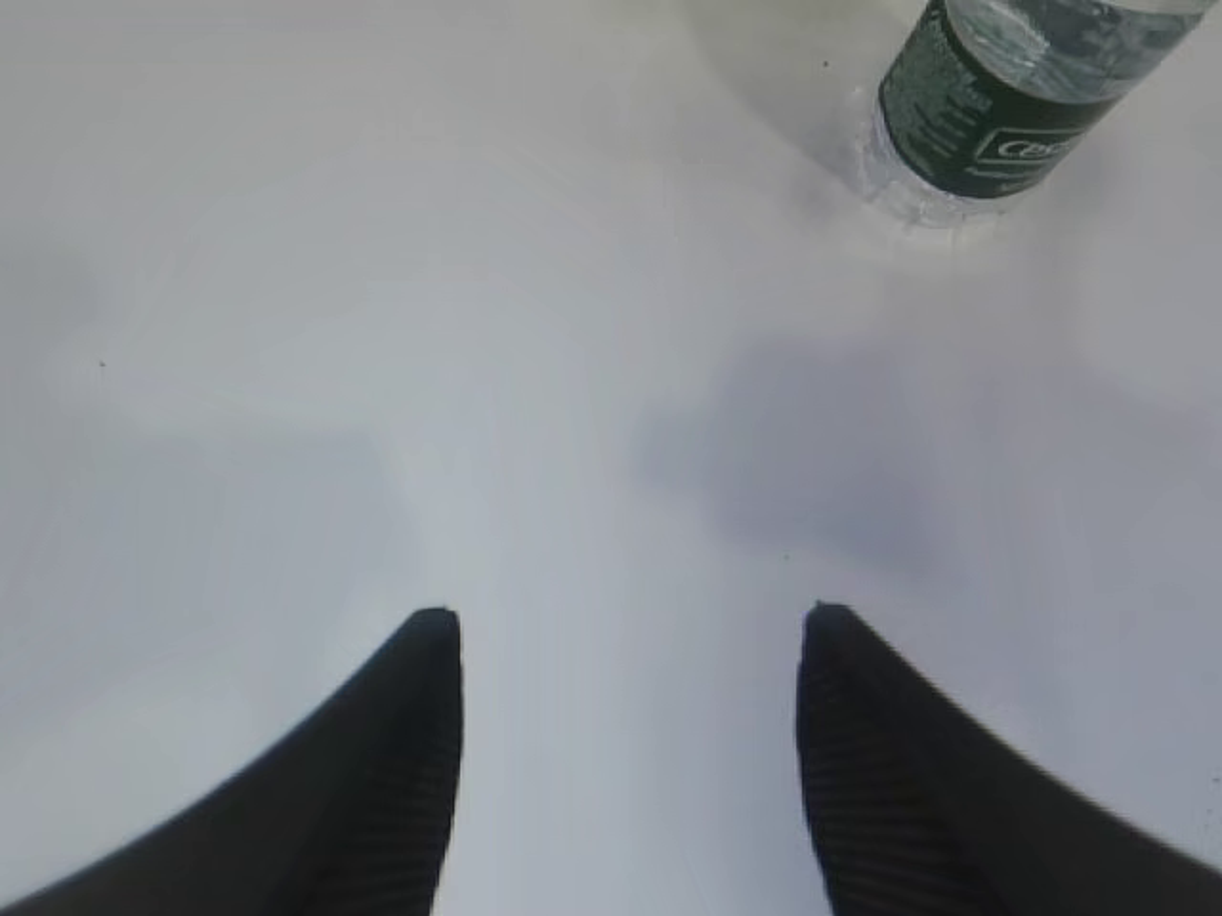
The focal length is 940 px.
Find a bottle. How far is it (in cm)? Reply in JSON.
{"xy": [995, 86], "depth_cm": 24.7}
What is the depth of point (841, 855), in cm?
10.2
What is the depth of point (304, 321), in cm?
30.5
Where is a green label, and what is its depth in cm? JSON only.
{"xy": [974, 134], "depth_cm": 26.5}
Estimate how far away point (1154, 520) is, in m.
0.300
